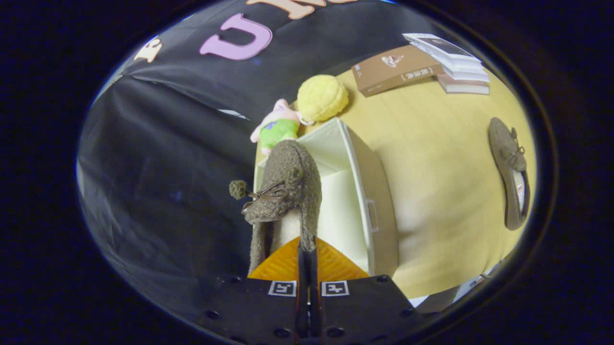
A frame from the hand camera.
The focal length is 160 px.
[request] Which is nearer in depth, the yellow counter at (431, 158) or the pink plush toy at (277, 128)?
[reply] The yellow counter
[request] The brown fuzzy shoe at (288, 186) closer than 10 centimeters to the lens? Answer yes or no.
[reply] No
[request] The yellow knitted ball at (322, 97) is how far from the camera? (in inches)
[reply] 15 inches
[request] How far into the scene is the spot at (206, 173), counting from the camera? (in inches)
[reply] 24 inches
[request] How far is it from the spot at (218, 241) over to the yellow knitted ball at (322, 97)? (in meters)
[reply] 0.73 meters
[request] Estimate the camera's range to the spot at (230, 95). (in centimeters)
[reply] 67 centimeters
